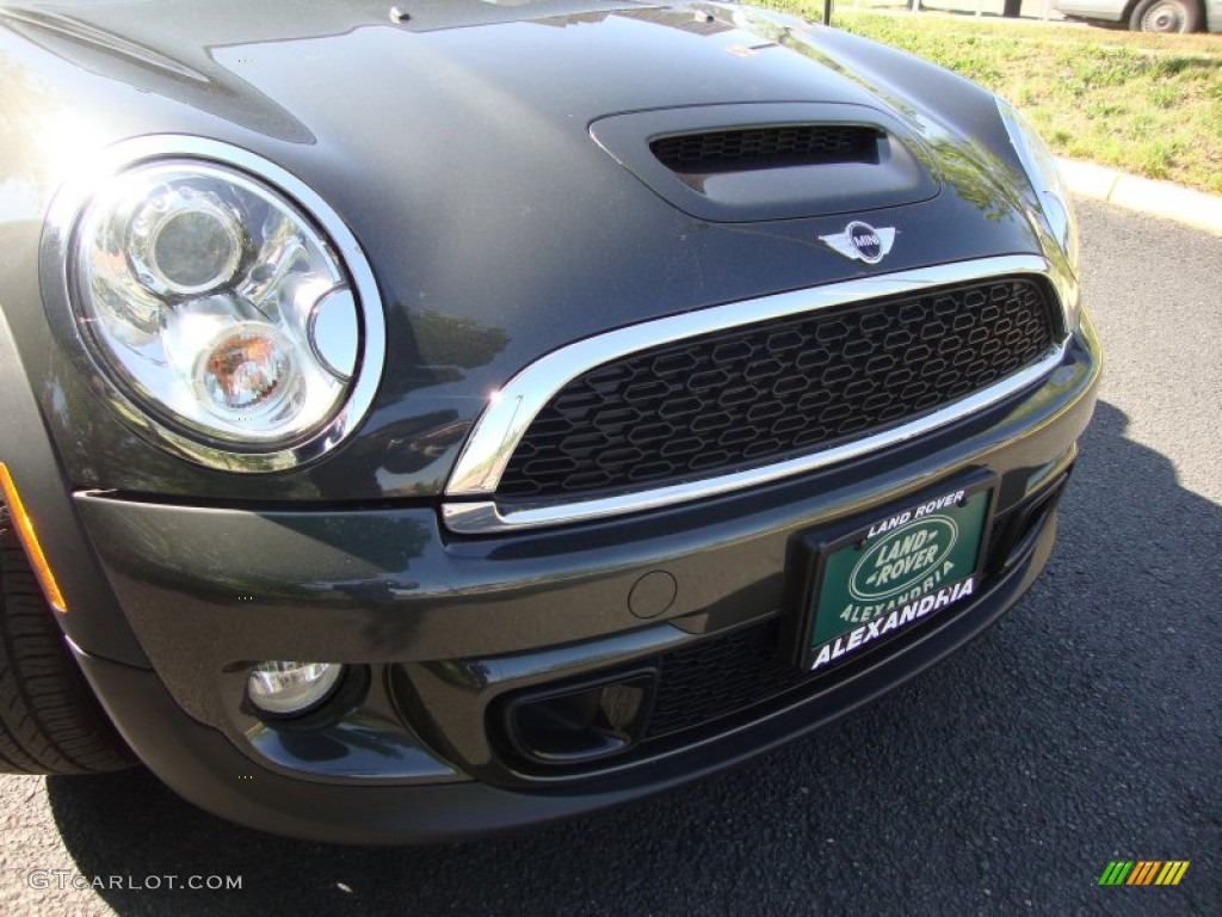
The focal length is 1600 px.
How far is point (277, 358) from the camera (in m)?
1.799
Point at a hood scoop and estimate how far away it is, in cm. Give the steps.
Location: (769, 159)
Edge pixels: (596, 140), (927, 171)
Apparent size = √((927 − 596)² + (171 − 140)²) = 332 px
Real size ≈ 44.9 cm
Distance = focal length × real size / apparent size = 1600 × 44.9 / 332 = 216.4 cm
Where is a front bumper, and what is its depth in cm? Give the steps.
Location: (517, 629)
Edge pixels: (113, 711), (1053, 519)
Apparent size = √((1053 − 113)² + (711 − 519)²) = 959 px
Real size ≈ 113.5 cm
Distance = focal length × real size / apparent size = 1600 × 113.5 / 959 = 189.4 cm
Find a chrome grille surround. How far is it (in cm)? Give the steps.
Location: (692, 324)
Edge pixels: (452, 475), (1073, 290)
Apparent size = √((1073 − 452)² + (475 − 290)²) = 648 px
Real size ≈ 75.6 cm
Distance = focal length × real size / apparent size = 1600 × 75.6 / 648 = 186.7 cm
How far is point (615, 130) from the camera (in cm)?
210.9
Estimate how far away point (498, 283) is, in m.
1.866
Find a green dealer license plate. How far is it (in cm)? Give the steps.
Location: (895, 573)
Edge pixels: (800, 652), (989, 500)
Apparent size = √((989 − 800)² + (652 − 500)²) = 243 px
Real size ≈ 32.2 cm
Distance = focal length × real size / apparent size = 1600 × 32.2 / 243 = 212.0 cm
